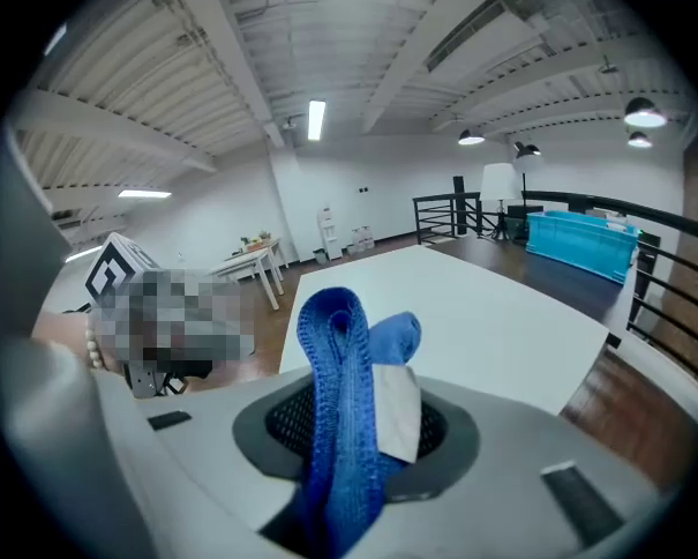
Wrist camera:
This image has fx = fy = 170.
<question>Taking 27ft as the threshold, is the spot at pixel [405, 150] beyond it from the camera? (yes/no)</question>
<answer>no</answer>
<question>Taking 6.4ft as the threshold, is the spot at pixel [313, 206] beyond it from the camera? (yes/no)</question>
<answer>yes</answer>
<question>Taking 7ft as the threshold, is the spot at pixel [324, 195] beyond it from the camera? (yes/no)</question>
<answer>yes</answer>
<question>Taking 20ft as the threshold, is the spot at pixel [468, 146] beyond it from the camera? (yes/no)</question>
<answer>no</answer>
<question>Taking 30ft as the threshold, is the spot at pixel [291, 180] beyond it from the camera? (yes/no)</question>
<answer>no</answer>
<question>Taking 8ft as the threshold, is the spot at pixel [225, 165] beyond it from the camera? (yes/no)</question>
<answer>yes</answer>
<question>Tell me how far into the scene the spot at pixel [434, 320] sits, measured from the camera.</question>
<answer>It's 1.1ft away.</answer>
